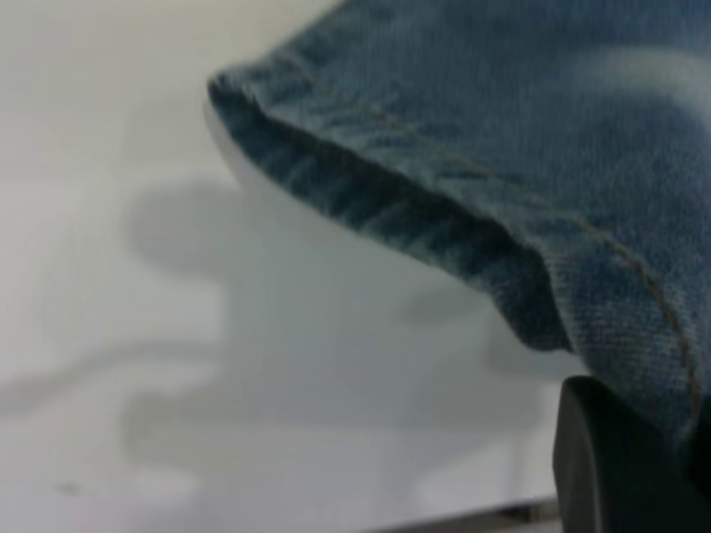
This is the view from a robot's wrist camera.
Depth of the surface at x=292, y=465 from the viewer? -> 0.223 m
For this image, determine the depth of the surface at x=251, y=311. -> 0.221 m
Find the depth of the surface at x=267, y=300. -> 0.222 m
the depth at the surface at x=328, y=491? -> 0.225 m
